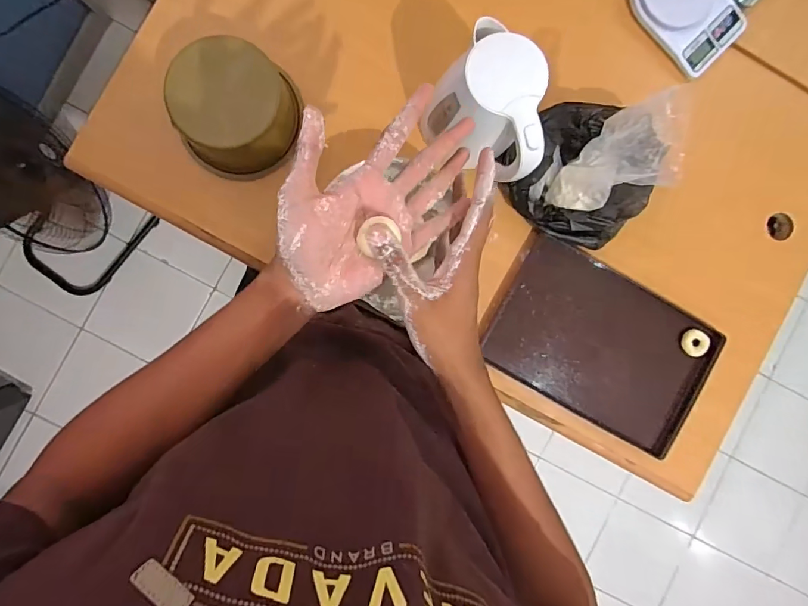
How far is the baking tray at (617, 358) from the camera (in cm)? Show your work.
Endpoints: (505, 290), (698, 396)
Real span ≈ 37.8 cm
Span in the image = sqrt((698 - 505)^2 + (396 - 290)^2) = 220 px
Focal length ≈ 460 px
Depth = focal length * real span / span in the image = 460 * 37.8 / 220 = 79.0 cm
